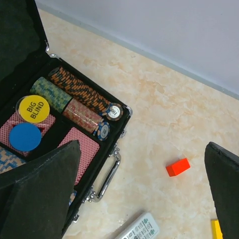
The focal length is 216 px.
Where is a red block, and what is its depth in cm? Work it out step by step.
Pixel: (178, 167)
Edges: (167, 172), (188, 162)
Size in the image = √((188 - 167)² + (172 - 162)²) = 23 px
True size ≈ 5.7 cm
Depth = focal length × true size / size in the image = 216 × 5.7 / 23 = 53.5 cm
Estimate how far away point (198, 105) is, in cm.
63.2
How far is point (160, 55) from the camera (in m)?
0.618
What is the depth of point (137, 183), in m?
0.464
